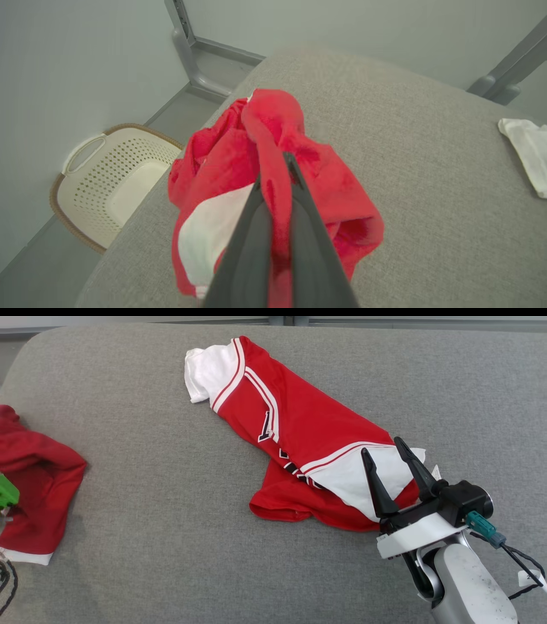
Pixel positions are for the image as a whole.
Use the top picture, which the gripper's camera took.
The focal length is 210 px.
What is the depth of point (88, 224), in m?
0.475
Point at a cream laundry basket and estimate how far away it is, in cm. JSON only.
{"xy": [128, 163], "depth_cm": 57.3}
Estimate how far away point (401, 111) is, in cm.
26.6
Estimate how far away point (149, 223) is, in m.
0.205
